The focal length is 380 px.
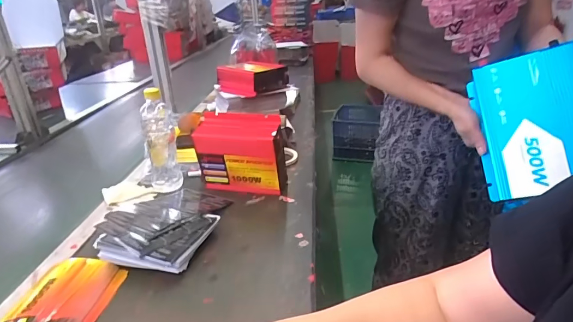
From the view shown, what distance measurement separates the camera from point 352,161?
2.387m

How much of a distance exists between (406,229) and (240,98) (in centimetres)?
54.3

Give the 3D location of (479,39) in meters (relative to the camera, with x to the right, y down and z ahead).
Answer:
(0.357, -0.225, 0.696)

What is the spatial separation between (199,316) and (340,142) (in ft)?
6.612

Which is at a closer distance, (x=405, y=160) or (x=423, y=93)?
(x=423, y=93)

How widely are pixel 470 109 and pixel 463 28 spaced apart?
0.155 metres

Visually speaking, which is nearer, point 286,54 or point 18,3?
point 18,3

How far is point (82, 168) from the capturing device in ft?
3.129

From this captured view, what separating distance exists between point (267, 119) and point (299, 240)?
25.3 centimetres

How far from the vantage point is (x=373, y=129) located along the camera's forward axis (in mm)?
2476

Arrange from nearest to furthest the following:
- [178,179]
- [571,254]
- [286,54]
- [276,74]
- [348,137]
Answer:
1. [571,254]
2. [178,179]
3. [276,74]
4. [286,54]
5. [348,137]

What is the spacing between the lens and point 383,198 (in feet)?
2.892

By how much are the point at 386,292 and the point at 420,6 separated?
529mm

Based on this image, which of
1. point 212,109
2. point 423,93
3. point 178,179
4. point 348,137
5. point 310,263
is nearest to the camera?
point 310,263

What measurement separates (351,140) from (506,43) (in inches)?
68.33

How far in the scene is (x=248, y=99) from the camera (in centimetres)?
104.0

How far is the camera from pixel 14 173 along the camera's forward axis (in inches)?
35.91

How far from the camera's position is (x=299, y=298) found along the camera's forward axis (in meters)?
0.523

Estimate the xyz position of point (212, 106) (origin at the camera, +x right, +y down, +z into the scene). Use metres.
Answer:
(-0.240, -0.176, 1.222)

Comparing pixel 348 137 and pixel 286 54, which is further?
pixel 348 137

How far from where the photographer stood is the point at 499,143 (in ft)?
1.900

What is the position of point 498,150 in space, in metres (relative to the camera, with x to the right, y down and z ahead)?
(0.325, -0.016, 0.579)

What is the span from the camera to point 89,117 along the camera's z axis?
4.231 ft
